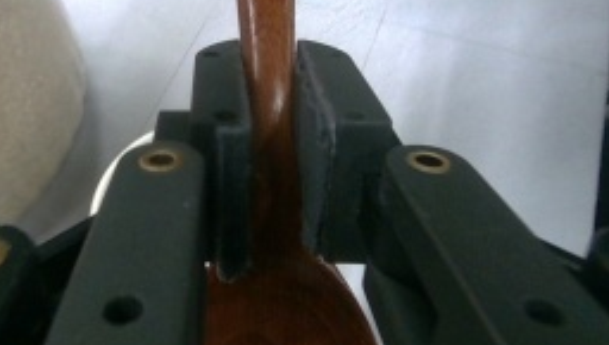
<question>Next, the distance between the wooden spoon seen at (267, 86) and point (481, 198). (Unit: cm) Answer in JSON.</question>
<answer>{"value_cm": 4.4}</answer>
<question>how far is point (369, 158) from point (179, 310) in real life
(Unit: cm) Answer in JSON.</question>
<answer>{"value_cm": 4.3}</answer>
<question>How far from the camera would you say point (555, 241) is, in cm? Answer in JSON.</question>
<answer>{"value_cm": 22.7}</answer>
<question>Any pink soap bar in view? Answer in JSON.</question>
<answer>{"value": false}</answer>
